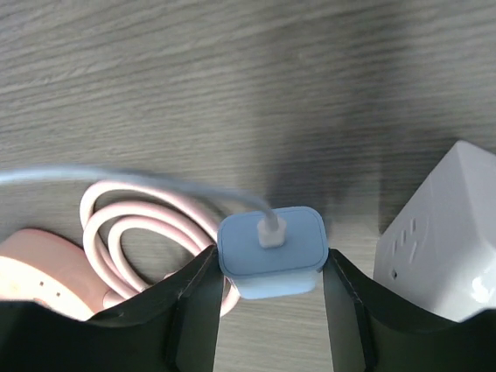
* **the light blue plug depth estimate:** 129 mm
* **lateral gap to the white power strip:** right: 50 mm
* **the light blue plug lateral offset from jaws:** right: 6 mm
